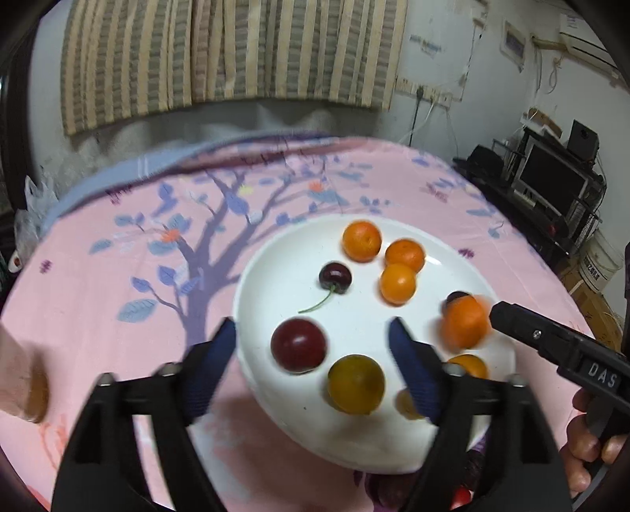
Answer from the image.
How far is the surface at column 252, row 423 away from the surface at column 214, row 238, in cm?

20.5 cm or so.

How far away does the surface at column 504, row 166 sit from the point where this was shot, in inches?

I'd estimate 39.7 in.

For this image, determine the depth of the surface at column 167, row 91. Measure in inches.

That's 22.6 in.

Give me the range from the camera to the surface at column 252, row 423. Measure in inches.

Roughly 5.3 in from the viewpoint.

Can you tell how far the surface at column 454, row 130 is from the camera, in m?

Estimated at 0.999 m.

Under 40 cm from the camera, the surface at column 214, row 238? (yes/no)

yes

